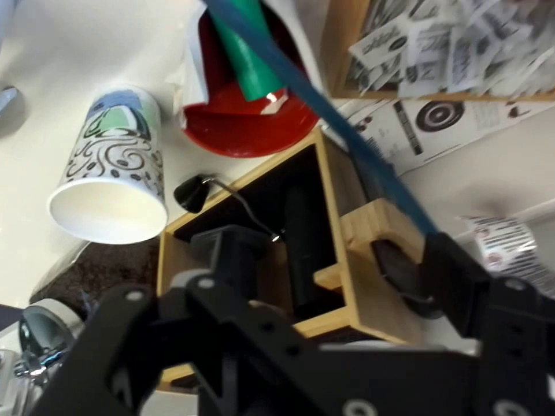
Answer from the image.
> Determine whether the spot at (456, 394) is positioned at a distance of less than 0.05 m from the camera. Answer yes or no.
no
> Can you tell how far the spot at (47, 184) is from the camera (m)?
0.455 m
> What's the depth to the spot at (366, 263) (m)?
0.362 m
> which one closer to camera, the spot at (132, 86) or the spot at (219, 294)?
the spot at (219, 294)
> In terms of depth, which comes first from the camera: the spot at (19, 265) or the spot at (402, 214)?
the spot at (402, 214)
